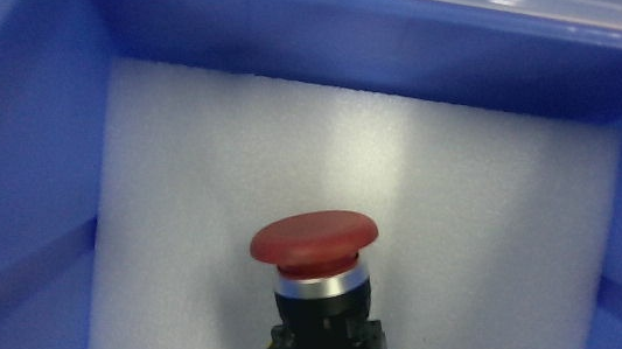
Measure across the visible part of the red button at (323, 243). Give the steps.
Physical span ≈ 3.7 cm
Endpoints: (251, 250), (373, 239)
Apparent span = sqrt((373 - 251)^2 + (250 - 239)^2) = 122 px
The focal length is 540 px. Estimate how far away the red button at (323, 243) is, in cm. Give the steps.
Depth = focal length * physical span / apparent span = 540 * 3.7 / 122 = 16.4 cm
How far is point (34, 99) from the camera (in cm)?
12.7
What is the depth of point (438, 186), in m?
0.186
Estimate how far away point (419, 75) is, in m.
0.169
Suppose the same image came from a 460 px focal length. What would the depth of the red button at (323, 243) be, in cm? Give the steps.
Depth = focal length * physical span / apparent span = 460 * 3.7 / 122 = 14.0 cm
